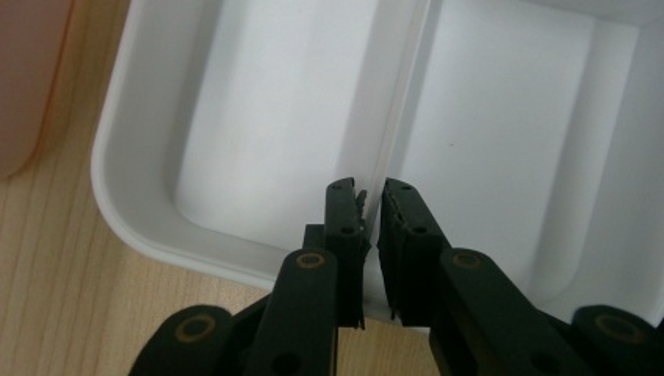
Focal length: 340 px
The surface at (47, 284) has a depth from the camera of 12.3 centimeters.
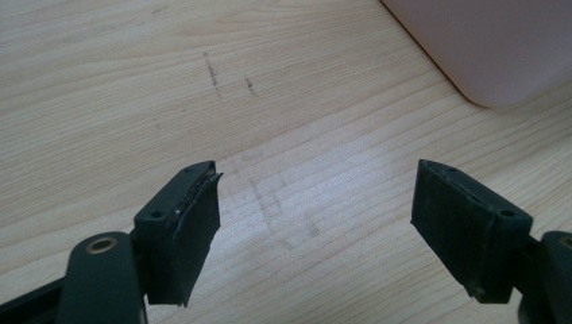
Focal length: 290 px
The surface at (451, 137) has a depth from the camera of 17.9 centimeters.
